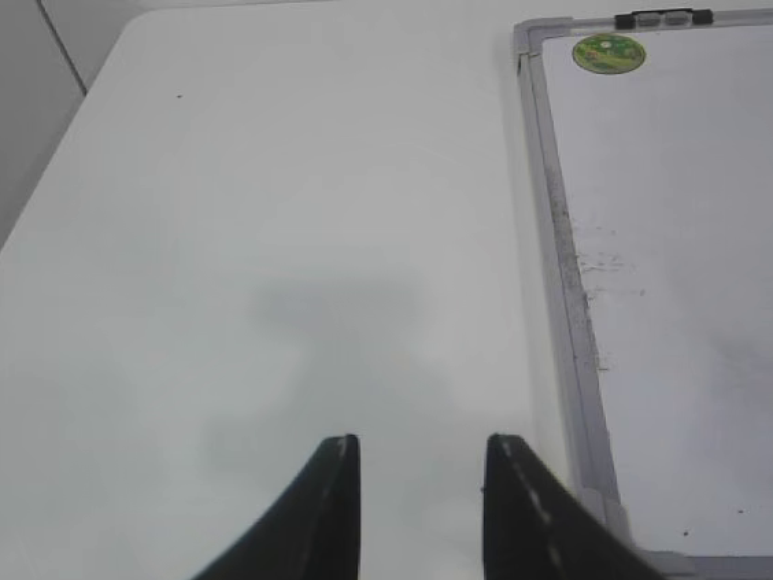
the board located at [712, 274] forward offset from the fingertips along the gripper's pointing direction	10.8 inches
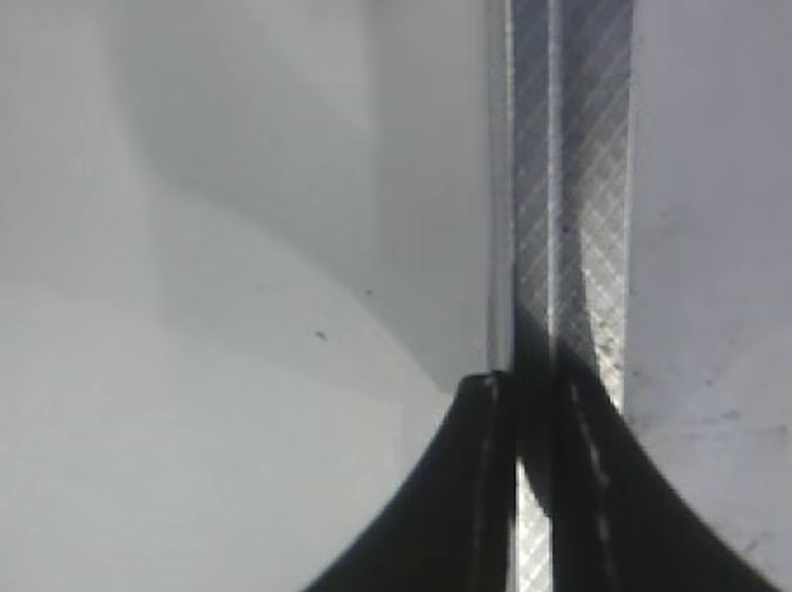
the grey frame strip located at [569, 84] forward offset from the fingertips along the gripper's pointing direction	0.3 inches
